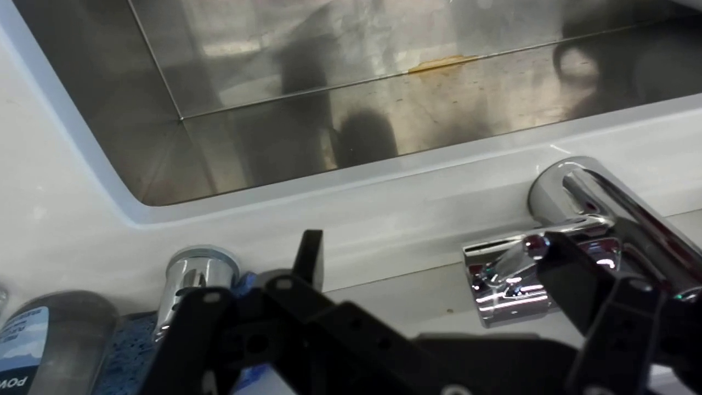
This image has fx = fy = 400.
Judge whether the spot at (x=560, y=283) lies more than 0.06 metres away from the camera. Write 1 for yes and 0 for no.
1
